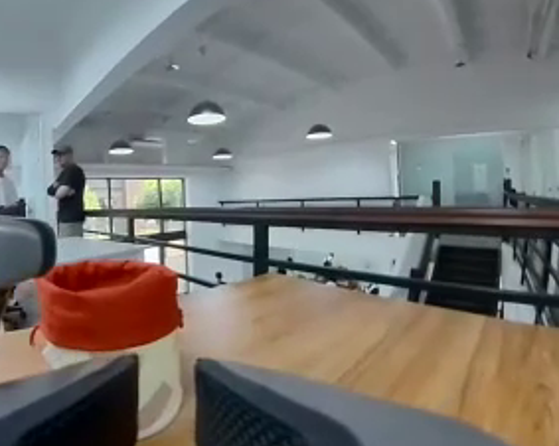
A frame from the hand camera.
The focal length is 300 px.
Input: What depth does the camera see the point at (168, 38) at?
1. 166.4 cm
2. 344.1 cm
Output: 1
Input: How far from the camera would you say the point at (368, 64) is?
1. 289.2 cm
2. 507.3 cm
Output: 2
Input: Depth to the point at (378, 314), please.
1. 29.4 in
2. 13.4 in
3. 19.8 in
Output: 1
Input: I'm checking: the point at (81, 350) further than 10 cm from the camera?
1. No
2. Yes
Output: 2
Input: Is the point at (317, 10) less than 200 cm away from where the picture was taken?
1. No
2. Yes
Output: 1
